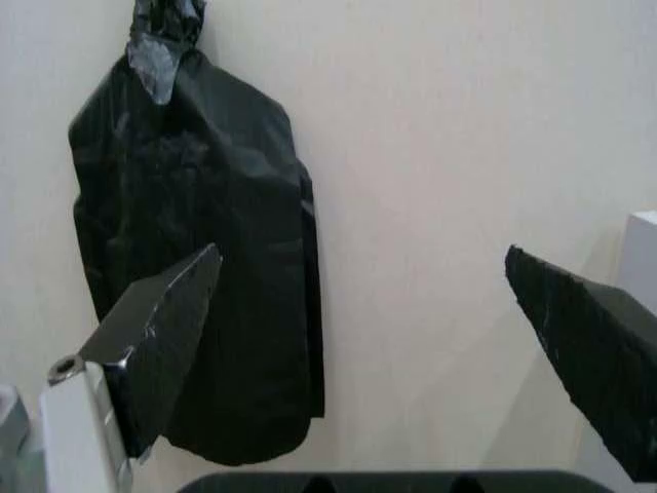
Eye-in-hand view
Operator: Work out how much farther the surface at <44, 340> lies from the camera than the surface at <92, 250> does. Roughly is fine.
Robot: 7 cm more distance.
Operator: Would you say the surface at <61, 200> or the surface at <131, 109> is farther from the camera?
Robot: Probably the surface at <61, 200>.
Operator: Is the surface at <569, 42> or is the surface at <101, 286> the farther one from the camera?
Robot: Probably the surface at <101, 286>.
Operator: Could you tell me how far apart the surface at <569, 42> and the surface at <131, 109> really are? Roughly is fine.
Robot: Approximately 42 cm.
